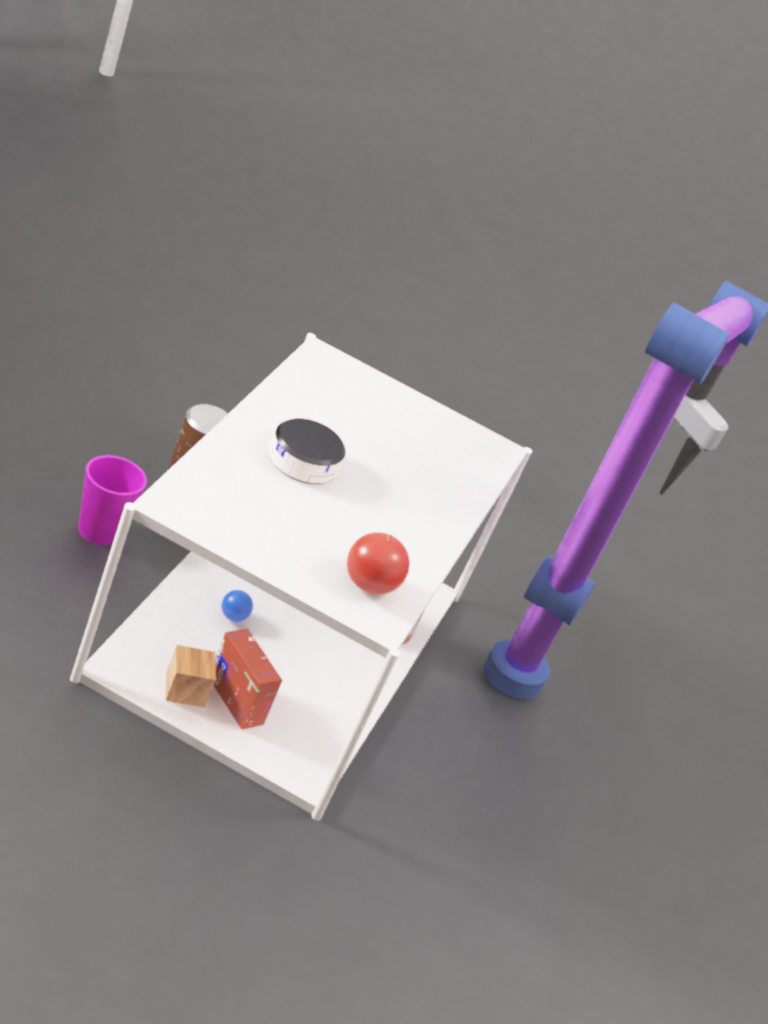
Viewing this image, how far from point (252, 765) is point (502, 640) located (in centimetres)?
43.8

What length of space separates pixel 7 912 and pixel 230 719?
37.3cm

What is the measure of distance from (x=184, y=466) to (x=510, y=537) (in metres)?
0.712

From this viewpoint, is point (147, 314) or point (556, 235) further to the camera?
point (556, 235)

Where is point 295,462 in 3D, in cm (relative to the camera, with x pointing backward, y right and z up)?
(-178.6, -9.9, 5.5)

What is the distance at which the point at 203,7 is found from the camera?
3516 mm

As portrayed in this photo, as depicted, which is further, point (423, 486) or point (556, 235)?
point (556, 235)

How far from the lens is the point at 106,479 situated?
6.618ft

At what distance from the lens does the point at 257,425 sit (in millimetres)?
1862

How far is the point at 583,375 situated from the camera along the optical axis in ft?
9.170

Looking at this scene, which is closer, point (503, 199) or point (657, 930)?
point (657, 930)

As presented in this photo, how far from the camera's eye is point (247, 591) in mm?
2016

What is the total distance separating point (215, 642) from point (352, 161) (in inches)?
59.30

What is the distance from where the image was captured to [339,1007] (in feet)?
5.223

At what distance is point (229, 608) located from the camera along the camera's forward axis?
193.9 centimetres

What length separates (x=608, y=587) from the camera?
2.319m

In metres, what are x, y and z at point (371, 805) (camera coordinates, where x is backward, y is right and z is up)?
(-1.821, -0.014, -0.335)
